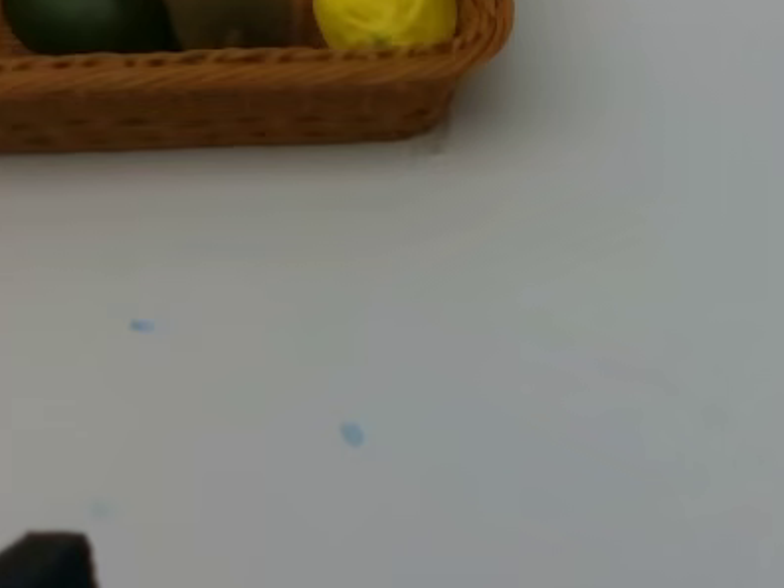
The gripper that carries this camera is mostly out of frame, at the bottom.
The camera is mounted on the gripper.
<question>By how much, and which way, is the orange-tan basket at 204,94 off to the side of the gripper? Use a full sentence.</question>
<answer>Taken left-right from the claw, the orange-tan basket at 204,94 is located 4.7 inches to the left.</answer>
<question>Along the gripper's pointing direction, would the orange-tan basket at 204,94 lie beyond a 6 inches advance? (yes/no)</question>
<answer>Yes.</answer>
